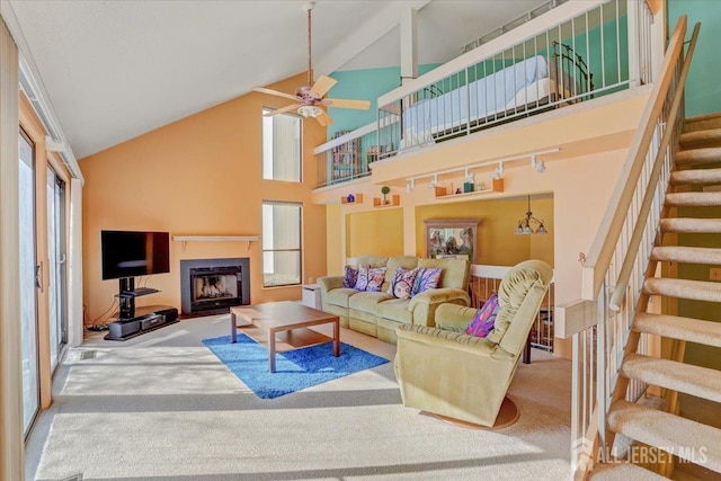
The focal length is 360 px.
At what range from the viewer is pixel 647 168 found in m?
2.71

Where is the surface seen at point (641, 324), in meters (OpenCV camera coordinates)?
(1.56, 0.47, 2.01)

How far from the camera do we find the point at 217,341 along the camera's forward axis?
186 inches

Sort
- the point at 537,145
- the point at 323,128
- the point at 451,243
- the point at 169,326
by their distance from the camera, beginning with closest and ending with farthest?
the point at 537,145, the point at 169,326, the point at 451,243, the point at 323,128

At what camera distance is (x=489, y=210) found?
265 inches

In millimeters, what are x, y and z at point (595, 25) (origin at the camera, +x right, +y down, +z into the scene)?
(3489, -3196, 5387)

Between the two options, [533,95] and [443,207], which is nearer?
[533,95]

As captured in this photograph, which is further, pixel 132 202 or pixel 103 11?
pixel 132 202

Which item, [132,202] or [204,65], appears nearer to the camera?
[204,65]

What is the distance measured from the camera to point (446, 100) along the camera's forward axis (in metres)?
4.56

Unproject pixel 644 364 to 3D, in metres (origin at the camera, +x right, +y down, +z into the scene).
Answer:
(1.46, 0.64, 1.86)

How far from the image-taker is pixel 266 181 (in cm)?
754

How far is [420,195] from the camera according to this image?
227 inches

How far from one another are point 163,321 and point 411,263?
154 inches

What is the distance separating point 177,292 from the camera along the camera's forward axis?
251 inches

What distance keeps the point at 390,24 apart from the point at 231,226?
457 cm

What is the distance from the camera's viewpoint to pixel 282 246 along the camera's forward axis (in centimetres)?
794

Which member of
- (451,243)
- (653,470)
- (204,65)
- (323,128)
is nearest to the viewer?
(653,470)

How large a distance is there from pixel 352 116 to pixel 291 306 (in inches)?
200

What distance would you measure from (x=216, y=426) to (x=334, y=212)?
6204 millimetres

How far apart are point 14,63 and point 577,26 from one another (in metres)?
6.45

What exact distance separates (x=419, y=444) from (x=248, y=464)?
107 cm

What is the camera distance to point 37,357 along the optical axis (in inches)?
114
